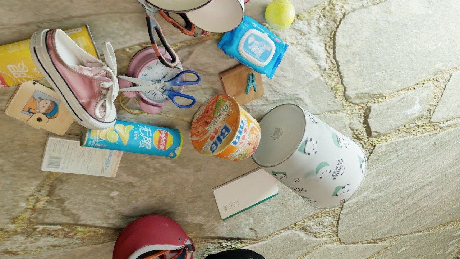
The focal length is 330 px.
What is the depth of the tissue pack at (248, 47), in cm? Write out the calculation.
Endpoints: (224, 33), (278, 65)
Physical span ~ 14.0 cm
Span in pixels = sqrt((278 - 224)**2 + (65 - 33)**2) = 63 px
Depth = focal length * physical span / span in pixels = 330 * 14.0 / 63 = 73.3 cm
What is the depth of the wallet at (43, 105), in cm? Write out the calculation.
Endpoints: (12, 94), (72, 122)
Physical span ~ 13.0 cm
Span in pixels = sqrt((72 - 12)**2 + (122 - 94)**2) = 66 px
Depth = focal length * physical span / span in pixels = 330 * 13.0 / 66 = 65.0 cm
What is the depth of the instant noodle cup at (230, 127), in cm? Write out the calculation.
Endpoints: (190, 127), (260, 127)
Physical span ~ 16.8 cm
Span in pixels = 260 - 190 = 70 px
Depth = focal length * physical span / span in pixels = 330 * 16.8 / 70 = 79.2 cm
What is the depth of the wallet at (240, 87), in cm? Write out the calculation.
Endpoints: (224, 92), (261, 75)
Physical span ~ 10.0 cm
Span in pixels = sqrt((261 - 224)**2 + (92 - 75)**2) = 41 px
Depth = focal length * physical span / span in pixels = 330 * 10.0 / 41 = 80.5 cm
